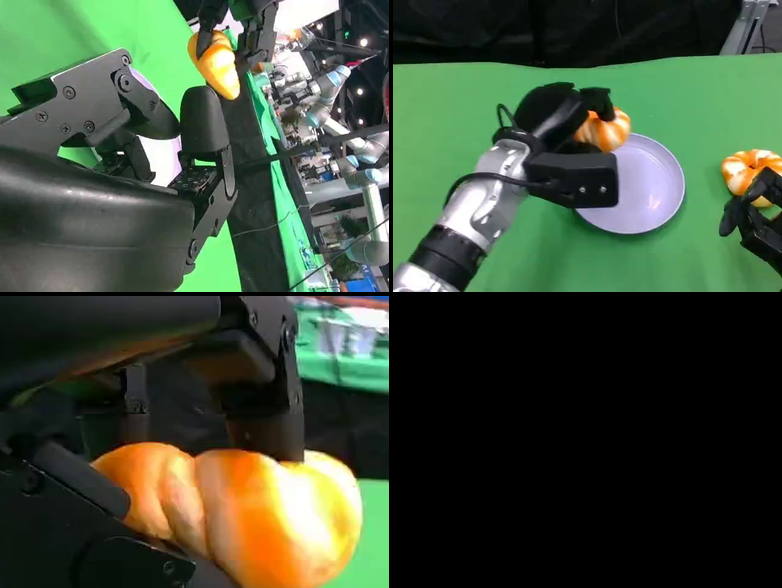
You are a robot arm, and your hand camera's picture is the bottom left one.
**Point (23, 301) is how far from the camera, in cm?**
6.3 cm

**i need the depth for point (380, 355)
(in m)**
0.867 m

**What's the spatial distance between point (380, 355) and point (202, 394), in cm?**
36.1 cm

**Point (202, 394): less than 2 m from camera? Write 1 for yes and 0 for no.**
1

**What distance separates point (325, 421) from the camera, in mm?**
875 mm

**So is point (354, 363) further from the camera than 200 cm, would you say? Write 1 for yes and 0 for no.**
0

